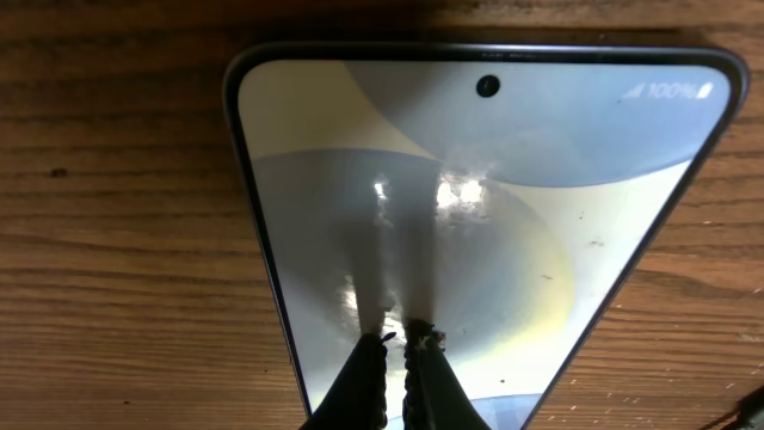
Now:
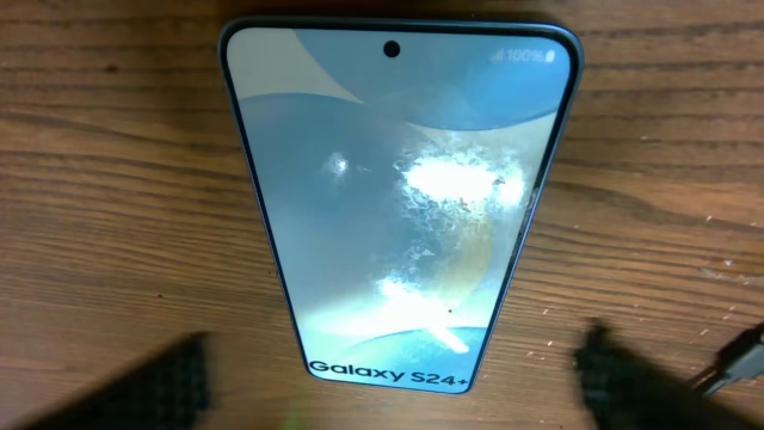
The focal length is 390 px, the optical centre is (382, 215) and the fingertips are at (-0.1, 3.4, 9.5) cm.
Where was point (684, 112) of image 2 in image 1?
[754, 198]
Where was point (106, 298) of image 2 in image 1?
[55, 410]
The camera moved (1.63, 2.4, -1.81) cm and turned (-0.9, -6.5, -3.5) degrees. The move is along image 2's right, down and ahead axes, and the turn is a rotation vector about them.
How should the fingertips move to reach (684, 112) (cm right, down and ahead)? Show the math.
In image 1: (754, 198)
Lens distortion: small
Corrected for the turn = (754, 198) rotated by (0.9, 6.5, 3.5) degrees = (850, 216)
Shift in x = 850 - 684 = 166 px
Pixels from centre = 850 - 382 = 468 px
Depth = (focal length * move right - pixels from centre * move ahead) / shift = (390 * 1.63 - 468 * (-1.81)) / 166 = (635.7 - (-847.08)) / 166 = 1482.78 / 166 = 8.9 cm
Right of the camera = (x - centre x) * depth / focal length = (684 - 382) * 8.9 / 390 = 6.9 cm
Down from the camera = (y - centre y) * depth / focal length = (112 - 215) * 8.9 / 390 = -2.4 cm
From the fingertips = (right, down, depth) - fingertips = (6.9, -2.4, 8.9) - (-0.1, 3.4, 9.5) = (7.0, -5.8, -0.6) cm
Would closing now pinch that exact spot? no
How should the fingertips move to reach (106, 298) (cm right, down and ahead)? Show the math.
In image 1: (55, 410)
Lens distortion: small
Corrected for the turn = (55, 410) rotated by (0.9, 6.5, 3.5) degrees = (116, 370)
Shift in y = 370 - 298 = 72 px
Pixels from centre = 370 - 215 = 155 px
Depth = (focal length * move down - pixels from centre * move ahead) / shift = (390 * 2.4 - 155 * (-1.81)) / 72 = (936 - (-280.55)) / 72 = 1216.55 / 72 = 16.9 cm
Right of the camera = (x - centre x) * depth / focal length = (106 - 382) * 16.9 / 390 = -12.0 cm
Down from the camera = (y - centre y) * depth / focal length = (298 - 215) * 16.9 / 390 = 3.6 cm
From the fingertips = (right, down, depth) - fingertips = (-12.0, 3.6, 16.9) - (-0.1, 3.4, 9.5) = (-11.9, 0.2, 7.4) cm
Would closing now pinch that exact spot? no
